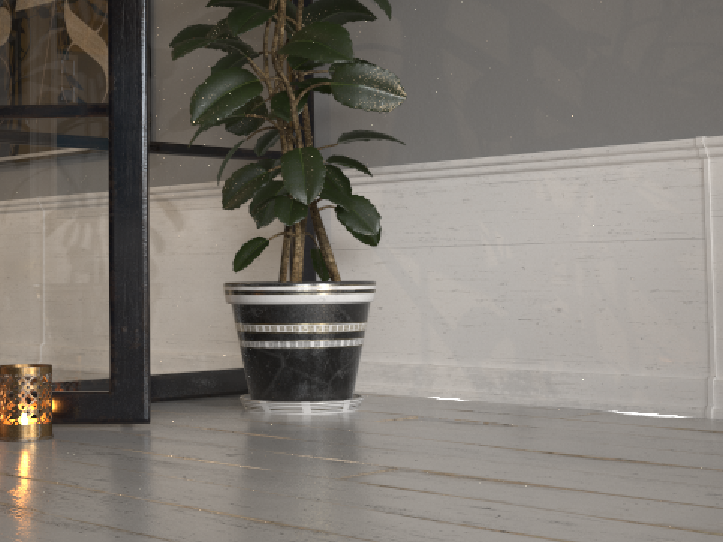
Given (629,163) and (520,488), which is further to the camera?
(629,163)

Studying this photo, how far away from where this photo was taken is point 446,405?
320cm

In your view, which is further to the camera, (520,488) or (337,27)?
(337,27)

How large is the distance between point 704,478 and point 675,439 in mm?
467

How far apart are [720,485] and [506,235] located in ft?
4.46

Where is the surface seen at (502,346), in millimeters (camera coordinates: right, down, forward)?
(339, 182, 3292)

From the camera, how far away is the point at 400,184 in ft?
11.5

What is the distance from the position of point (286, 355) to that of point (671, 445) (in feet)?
2.98

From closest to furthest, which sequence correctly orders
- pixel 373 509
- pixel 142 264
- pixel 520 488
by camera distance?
pixel 373 509
pixel 520 488
pixel 142 264

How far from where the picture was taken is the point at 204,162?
3.42 meters

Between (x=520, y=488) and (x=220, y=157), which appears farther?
(x=220, y=157)

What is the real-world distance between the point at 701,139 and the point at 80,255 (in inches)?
53.0

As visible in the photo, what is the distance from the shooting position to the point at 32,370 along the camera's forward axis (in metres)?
2.50

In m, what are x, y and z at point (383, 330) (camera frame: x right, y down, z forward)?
(0.06, 0.16, 3.55)

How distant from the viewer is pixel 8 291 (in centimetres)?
271

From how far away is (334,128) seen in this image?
144 inches

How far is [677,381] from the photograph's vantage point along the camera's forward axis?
117 inches

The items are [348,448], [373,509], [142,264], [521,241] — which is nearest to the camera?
[373,509]

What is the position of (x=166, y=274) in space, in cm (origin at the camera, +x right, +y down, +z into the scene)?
(-49, 1, 332)

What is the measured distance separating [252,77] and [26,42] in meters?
0.49

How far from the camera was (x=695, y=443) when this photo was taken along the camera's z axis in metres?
2.45

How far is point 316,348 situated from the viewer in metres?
2.98

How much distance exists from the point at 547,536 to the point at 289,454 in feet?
2.61
